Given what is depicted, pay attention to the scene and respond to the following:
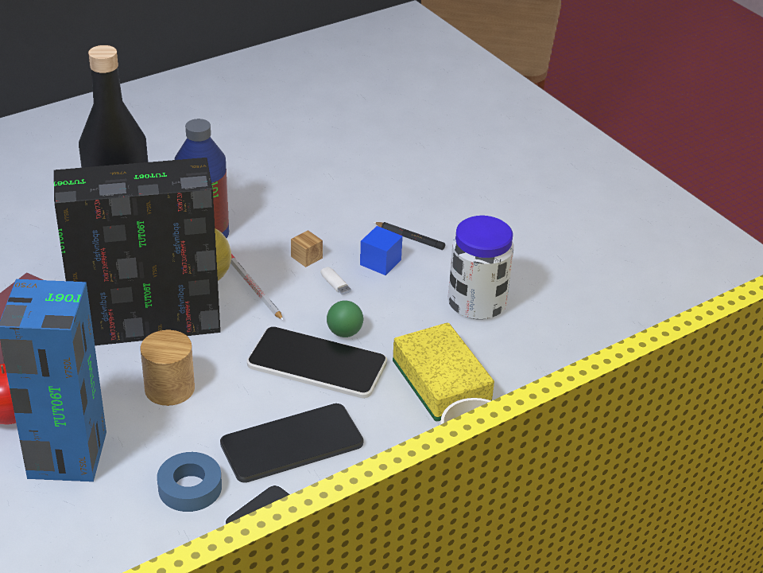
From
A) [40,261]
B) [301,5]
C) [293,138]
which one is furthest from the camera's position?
[301,5]

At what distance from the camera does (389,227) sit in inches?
66.91

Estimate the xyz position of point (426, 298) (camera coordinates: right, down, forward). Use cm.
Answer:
(5.4, 1.5, 160.3)

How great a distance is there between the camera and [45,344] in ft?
4.062

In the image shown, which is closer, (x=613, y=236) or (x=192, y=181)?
(x=192, y=181)

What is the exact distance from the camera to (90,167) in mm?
1437

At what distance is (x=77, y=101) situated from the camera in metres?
1.924

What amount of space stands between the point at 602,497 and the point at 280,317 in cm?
63.3

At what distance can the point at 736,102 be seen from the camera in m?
3.825

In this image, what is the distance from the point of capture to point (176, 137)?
6.101 ft

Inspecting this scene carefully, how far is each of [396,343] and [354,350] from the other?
5.5 centimetres

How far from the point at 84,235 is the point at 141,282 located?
91 millimetres

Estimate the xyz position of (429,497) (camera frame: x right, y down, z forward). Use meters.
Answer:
(0.032, 0.138, 0.869)

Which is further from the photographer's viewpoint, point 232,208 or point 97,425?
point 232,208

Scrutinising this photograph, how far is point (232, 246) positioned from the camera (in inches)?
65.76

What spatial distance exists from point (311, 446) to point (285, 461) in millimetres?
34

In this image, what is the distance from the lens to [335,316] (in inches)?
59.74
